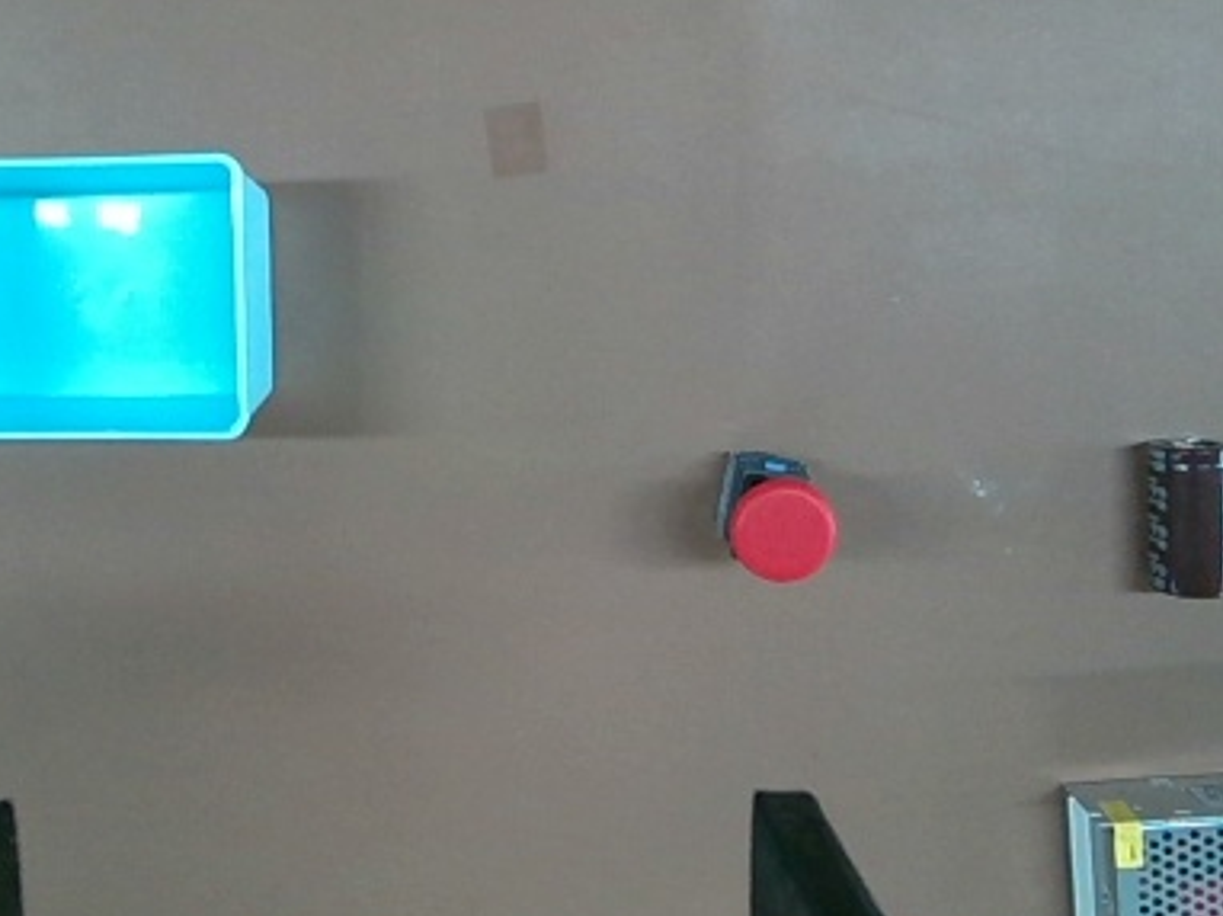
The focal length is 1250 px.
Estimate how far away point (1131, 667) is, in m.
0.524
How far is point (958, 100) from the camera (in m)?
0.512
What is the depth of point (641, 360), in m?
0.530
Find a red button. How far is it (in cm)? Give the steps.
Pixel: (785, 520)
Edges: (731, 530), (837, 530)
Span in the image = 837 − 731 = 106 px
True span ≈ 3.8 cm
Depth = focal length × true span ÷ span in the image = 1250 × 3.8 ÷ 106 = 44.8 cm
